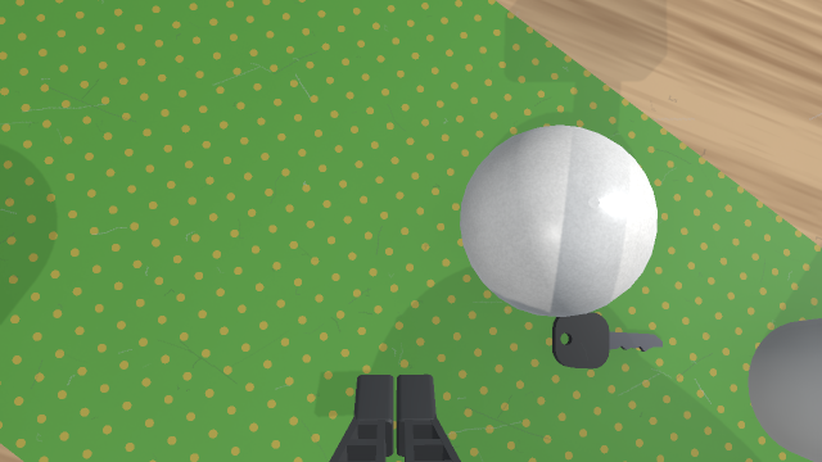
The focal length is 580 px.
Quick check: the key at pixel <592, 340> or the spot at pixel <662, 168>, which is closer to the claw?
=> The key at pixel <592, 340>.
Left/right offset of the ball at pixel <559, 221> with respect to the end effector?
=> Right by 1.7 inches.
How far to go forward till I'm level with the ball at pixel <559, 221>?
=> About 0.4 inches.
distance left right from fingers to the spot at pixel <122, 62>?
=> Left by 3.6 inches.
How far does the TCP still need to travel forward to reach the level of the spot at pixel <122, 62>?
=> About 3.2 inches.
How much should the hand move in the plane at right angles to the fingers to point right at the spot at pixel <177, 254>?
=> Left by 2.8 inches; up by 0.7 inches.
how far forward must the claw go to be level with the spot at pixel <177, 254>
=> About 1.8 inches.
